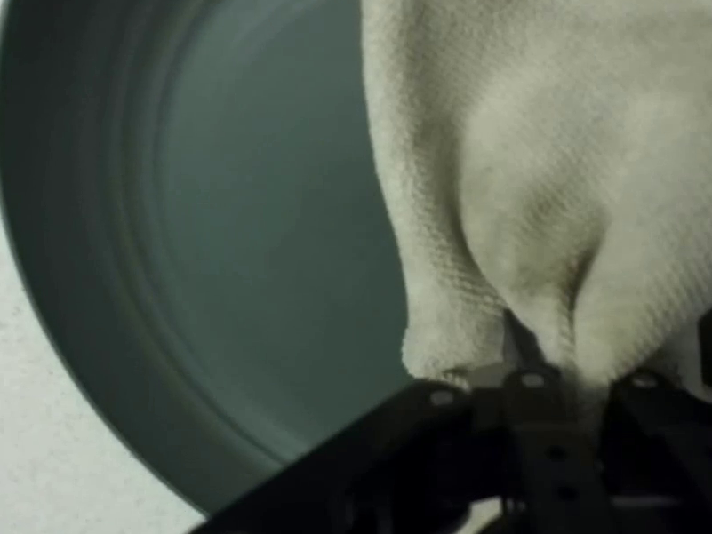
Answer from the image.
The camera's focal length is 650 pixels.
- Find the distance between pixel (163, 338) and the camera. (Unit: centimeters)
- Estimated at 25.0 cm.
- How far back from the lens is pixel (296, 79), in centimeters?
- I'd say 20.0 cm.
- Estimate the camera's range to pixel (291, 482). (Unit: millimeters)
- Close to 99 mm.
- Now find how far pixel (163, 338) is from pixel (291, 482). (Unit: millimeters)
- I'd say 163 mm.
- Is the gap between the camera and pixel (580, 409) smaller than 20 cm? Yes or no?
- Yes.
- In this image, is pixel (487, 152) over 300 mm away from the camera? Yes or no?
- No.
